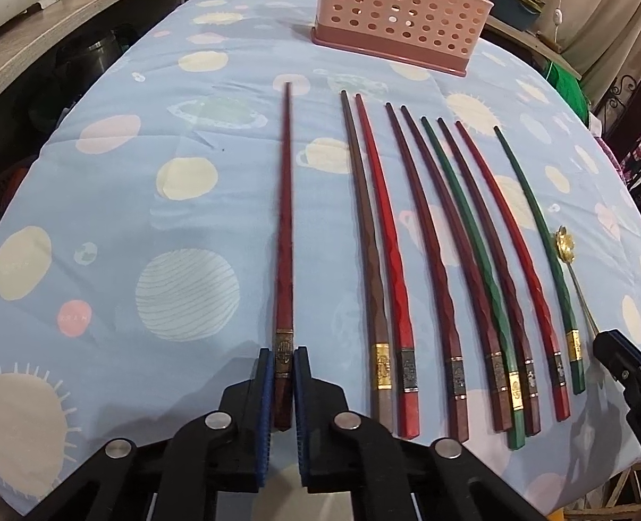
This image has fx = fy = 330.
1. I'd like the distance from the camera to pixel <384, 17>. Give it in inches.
About 10.3 in.
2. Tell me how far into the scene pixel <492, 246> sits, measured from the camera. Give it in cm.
18.2 cm from the camera.
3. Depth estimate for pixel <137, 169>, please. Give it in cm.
Looks like 16.7 cm.
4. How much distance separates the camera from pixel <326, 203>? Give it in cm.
Maybe 17.5 cm.
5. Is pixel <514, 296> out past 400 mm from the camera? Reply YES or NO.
NO
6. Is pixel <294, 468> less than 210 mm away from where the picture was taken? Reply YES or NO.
YES
